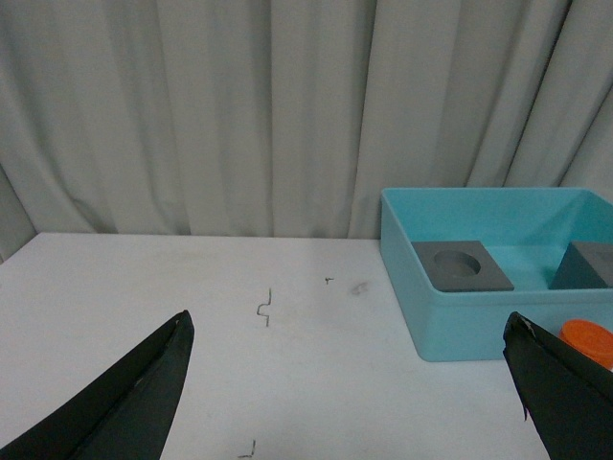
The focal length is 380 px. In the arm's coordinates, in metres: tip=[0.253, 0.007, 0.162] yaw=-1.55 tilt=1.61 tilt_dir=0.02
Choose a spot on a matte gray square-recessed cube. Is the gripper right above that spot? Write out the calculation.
Matte gray square-recessed cube: pixel (456, 265)
Where the gripper would land: below the picture
Error right in the picture ≈ 0.169 m
Error up in the picture ≈ 0.291 m
Picture right, in the arm's axes = (cos(yaw), sin(yaw)) = (cos(-1.55), sin(-1.55)) = (0.021, -1.000)
Picture up, in the arm's axes = (-sin(yaw), cos(yaw)) = (1.000, 0.021)
Move = error right * picture right + error up * picture up = 0.169 * (0.021, -1.000) + 0.291 * (1.000, 0.021) = (0.295, -0.163) m
Target = tip + move = (0.253, 0.007) + (0.295, -0.163) = (0.548, -0.156) m
Length of the move = sqrt(0.295^2 + (-0.163)^2) = 0.337 m
Lined up (within 0.02 m)? 0.337 >= 0.02, so no
